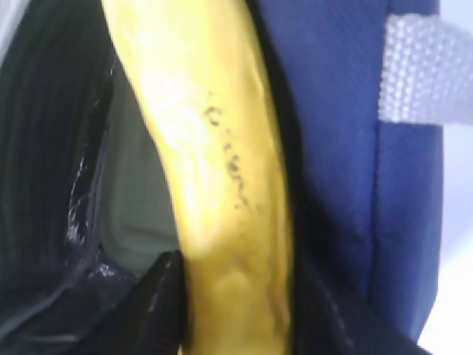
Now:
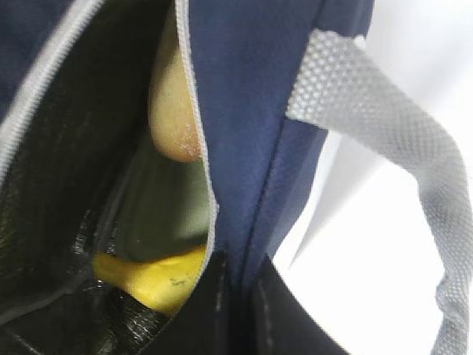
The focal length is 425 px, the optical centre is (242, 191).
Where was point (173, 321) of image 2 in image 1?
on the gripper
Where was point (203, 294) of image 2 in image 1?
on the gripper
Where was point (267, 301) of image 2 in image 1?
on the gripper
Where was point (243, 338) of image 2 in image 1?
on the gripper
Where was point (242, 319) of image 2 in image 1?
on the gripper
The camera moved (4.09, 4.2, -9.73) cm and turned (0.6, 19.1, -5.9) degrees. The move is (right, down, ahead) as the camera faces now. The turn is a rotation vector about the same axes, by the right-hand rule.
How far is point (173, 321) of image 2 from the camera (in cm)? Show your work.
In image 1: it moves with the camera, so can't triangulate
Depth by eye ≈ 8.3 cm
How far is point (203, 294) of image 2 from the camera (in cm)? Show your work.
In image 1: it moves with the camera, so can't triangulate
Depth by eye ≈ 9.2 cm
